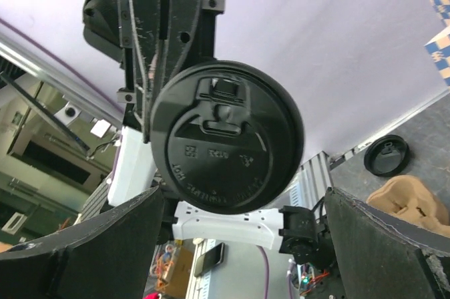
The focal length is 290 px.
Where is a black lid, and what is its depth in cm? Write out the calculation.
Position in the image: (388, 152)
Edges: (371, 173), (403, 140)
Span in pixels = √((403 − 371)² + (173 − 140)²) = 46 px
Real span ≈ 9.1 cm
Distance from the camera = focal length × real span ÷ span in pixels = 290 × 9.1 ÷ 46 = 57.4 cm
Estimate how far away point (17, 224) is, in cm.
429.0
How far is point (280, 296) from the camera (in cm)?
63.0
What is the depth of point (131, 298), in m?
0.108
